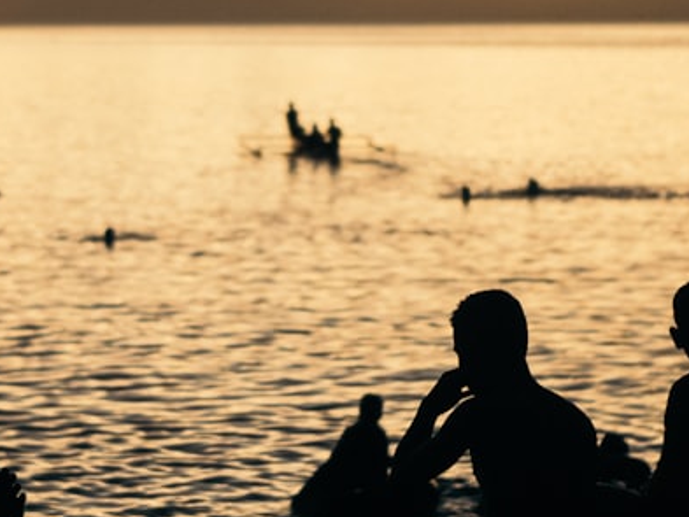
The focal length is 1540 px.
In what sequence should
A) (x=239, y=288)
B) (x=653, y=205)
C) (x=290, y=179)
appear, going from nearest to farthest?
(x=239, y=288), (x=653, y=205), (x=290, y=179)

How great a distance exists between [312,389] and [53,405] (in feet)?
13.9

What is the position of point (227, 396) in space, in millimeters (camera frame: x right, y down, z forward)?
(-1874, 2214, 24543)

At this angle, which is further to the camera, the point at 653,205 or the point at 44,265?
the point at 653,205

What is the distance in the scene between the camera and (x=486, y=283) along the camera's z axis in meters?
39.8

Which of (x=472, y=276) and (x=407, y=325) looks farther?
(x=472, y=276)

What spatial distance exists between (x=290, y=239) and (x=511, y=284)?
39.8 feet

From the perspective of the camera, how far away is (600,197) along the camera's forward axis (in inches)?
2414

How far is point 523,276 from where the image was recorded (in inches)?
1564

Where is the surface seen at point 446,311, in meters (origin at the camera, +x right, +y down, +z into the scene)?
(2.22, 1.16, 34.36)

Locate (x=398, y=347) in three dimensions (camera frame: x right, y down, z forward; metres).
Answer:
(1.01, 1.69, 29.37)

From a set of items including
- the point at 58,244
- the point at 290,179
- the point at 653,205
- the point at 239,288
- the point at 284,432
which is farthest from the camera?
the point at 290,179

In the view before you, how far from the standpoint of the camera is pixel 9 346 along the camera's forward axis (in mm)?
29216

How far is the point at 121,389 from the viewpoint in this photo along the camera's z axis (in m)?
25.2

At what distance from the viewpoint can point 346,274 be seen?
40162 mm

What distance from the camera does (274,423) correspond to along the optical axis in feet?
74.4

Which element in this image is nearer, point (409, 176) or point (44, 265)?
point (44, 265)

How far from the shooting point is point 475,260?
4343cm

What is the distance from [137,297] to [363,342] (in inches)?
314

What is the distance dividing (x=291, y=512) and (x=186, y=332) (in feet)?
44.3

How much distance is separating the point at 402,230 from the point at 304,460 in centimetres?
3122

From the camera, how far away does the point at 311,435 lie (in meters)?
21.9

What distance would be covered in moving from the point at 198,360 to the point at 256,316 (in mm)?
5323
